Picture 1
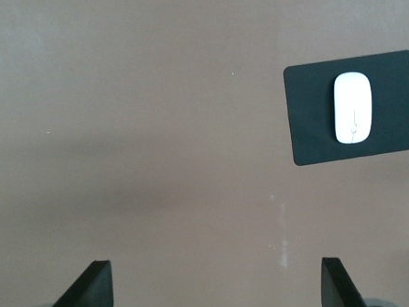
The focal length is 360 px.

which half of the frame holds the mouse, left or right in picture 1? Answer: right
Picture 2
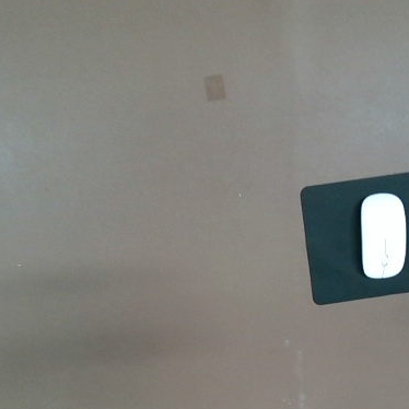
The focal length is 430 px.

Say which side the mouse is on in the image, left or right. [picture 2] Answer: right
